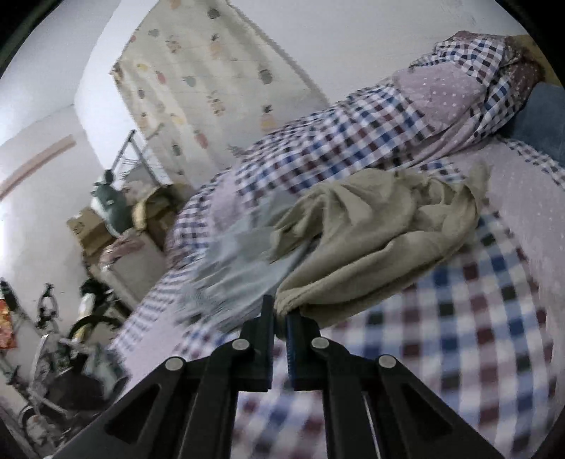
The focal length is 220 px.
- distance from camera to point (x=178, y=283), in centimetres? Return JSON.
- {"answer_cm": 79.0}
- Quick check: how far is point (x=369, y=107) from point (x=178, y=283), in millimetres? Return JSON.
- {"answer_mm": 914}
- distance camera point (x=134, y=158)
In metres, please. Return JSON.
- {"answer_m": 1.315}
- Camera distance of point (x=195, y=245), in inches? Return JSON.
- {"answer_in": 35.6}
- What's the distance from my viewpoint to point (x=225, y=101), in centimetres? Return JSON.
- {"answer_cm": 103.1}
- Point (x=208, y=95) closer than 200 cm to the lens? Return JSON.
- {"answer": true}
